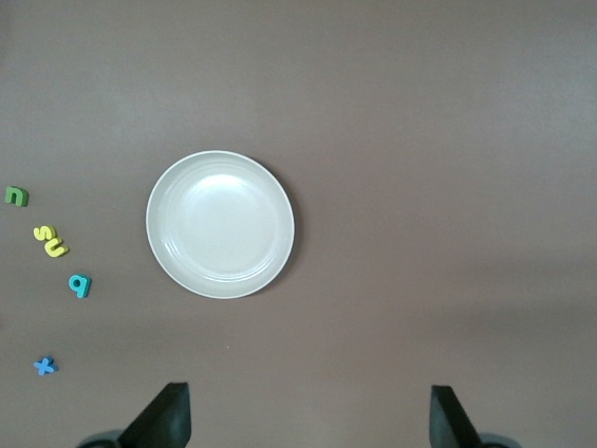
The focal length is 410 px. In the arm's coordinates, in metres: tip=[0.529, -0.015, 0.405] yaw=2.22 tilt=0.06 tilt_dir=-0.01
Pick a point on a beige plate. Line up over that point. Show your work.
Beige plate: at (220, 224)
Spot straight below the gripper: (340, 242)
Error right in the picture: about -0.164 m
Error up in the picture: about 0.028 m
Picture right, in the arm's axes = (cos(yaw), sin(yaw)) = (cos(2.22), sin(2.22)) = (-0.605, 0.797)
Picture up, in the arm's axes = (-sin(yaw), cos(yaw)) = (-0.797, -0.605)
Move = error right * picture right + error up * picture up = -0.164 * (-0.605, 0.797) + 0.028 * (-0.797, -0.605) = (0.077, -0.148) m
Goal = tip + move = (0.529, -0.015) + (0.077, -0.148) = (0.606, -0.163) m
Length of the move = sqrt(0.077^2 + (-0.148)^2) = 0.167 m
Already lined up (within 0.02 m)? 0.167 >= 0.02, so no
